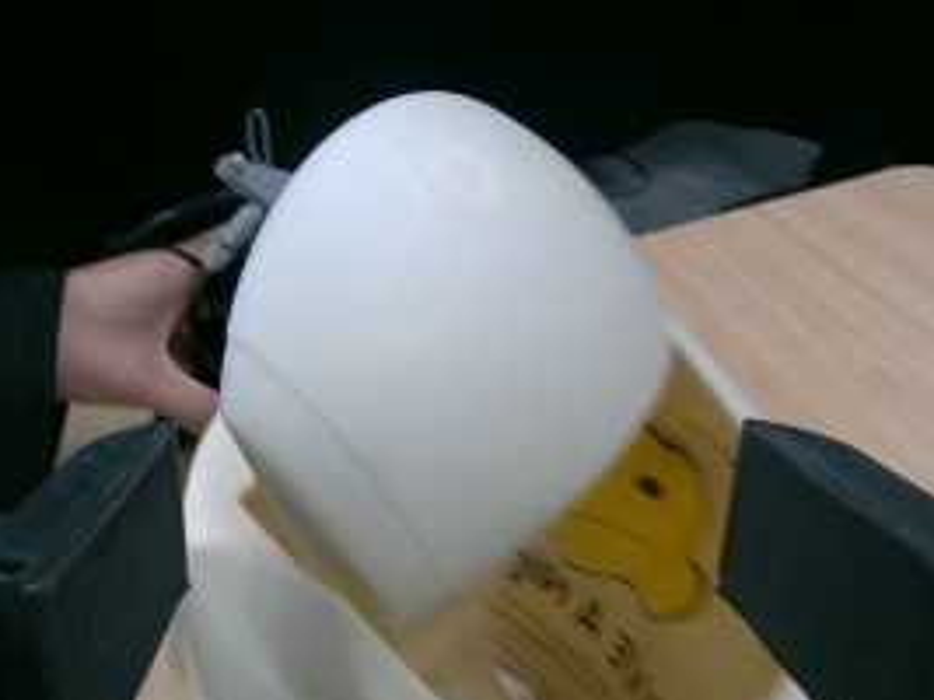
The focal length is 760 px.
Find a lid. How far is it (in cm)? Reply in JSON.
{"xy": [439, 327], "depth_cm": 10.9}
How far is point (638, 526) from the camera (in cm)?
20.9
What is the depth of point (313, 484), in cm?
10.8
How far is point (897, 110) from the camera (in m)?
1.224
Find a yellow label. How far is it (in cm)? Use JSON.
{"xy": [641, 523], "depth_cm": 20.8}
